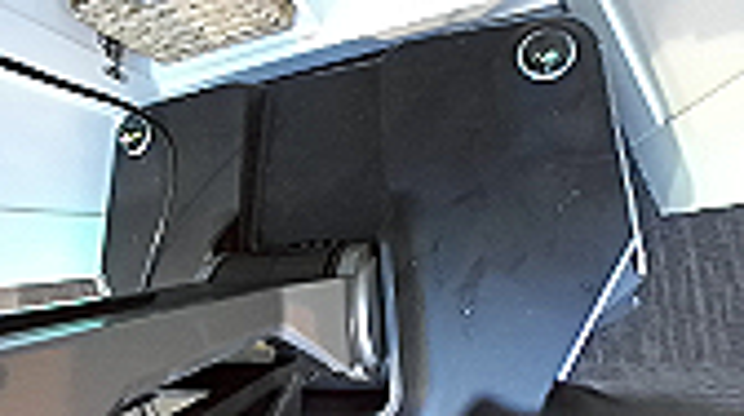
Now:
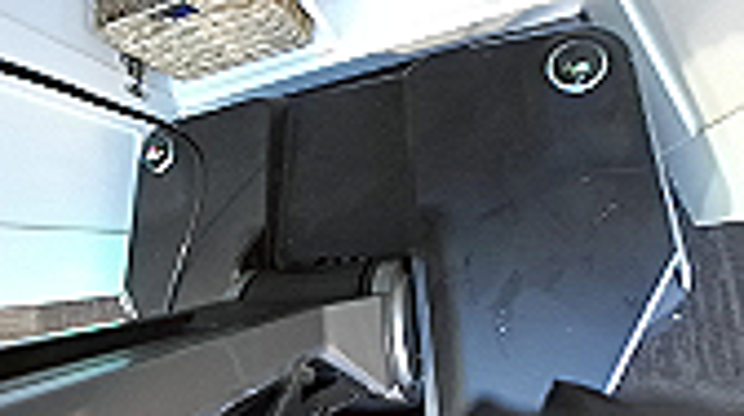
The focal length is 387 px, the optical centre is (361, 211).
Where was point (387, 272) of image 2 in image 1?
[353, 255]
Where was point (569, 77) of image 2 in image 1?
[538, 64]
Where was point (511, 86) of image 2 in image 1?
[482, 73]
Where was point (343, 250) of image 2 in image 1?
[316, 234]
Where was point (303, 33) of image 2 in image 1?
[285, 16]
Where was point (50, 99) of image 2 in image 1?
[24, 79]
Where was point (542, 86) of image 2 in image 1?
[511, 73]
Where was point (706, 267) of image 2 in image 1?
[673, 254]
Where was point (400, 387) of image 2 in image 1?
[365, 367]
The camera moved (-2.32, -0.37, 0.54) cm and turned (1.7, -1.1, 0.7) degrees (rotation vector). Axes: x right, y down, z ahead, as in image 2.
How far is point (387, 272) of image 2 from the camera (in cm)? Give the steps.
In image 1: (353, 255)
Lens distortion: small
With the camera's turn undone = (353, 255) rotated by (-1.7, 1.1, -0.7) degrees = (361, 267)
Shift in x = 361 - 387 = -26 px
Pixels from centre = 361 - 361 = 0 px
Depth = (focal length * move right - pixels from centre * move ahead) / shift = (387 * (-2.32) - 0 * 0.54) / (-26) = (-897.84 - 0) / (-26) = -897.84 / (-26) = 34.5 cm
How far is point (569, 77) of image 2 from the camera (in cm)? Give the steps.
In image 1: (538, 64)
Lens distortion: small
With the camera's turn undone = (538, 64) rotated by (-1.7, 1.1, -0.7) degrees = (543, 74)
Shift in x = 543 - 569 = -26 px
Pixels from centre = 543 - 361 = 182 px
Depth = (focal length * move right - pixels from centre * move ahead) / shift = (387 * (-2.32) - 182 * 0.54) / (-26) = (-897.84 - 98.28) / (-26) = -996.12 / (-26) = 38.3 cm
